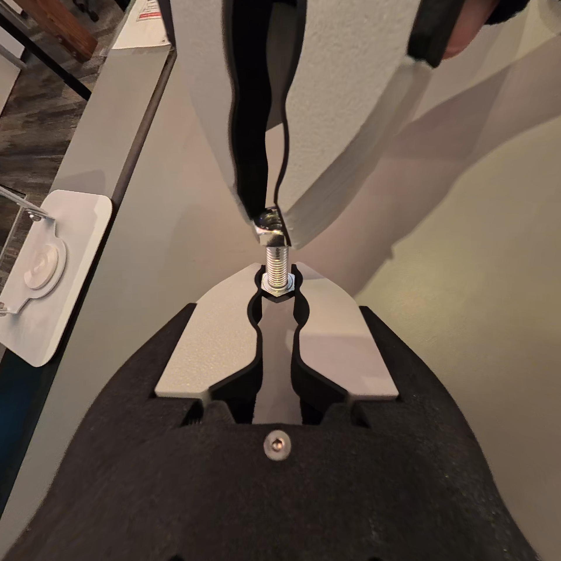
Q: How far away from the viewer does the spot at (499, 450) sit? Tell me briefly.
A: Relative to the camera, the spot at (499, 450) sits at a depth of 13.4 cm.
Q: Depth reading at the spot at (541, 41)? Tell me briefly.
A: From the lens, the spot at (541, 41) is about 17.3 cm away.
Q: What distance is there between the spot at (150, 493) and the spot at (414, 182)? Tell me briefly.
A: The spot at (150, 493) and the spot at (414, 182) are 22.2 cm apart.
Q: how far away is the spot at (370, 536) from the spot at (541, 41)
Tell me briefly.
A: From the spot at (541, 41) to the spot at (370, 536) it is 31.1 cm.
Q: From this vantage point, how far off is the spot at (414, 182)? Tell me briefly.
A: The distance between the lens and the spot at (414, 182) is 18.3 cm.
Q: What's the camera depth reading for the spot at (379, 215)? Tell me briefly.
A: Looking through the camera, the spot at (379, 215) is about 18.6 cm away.
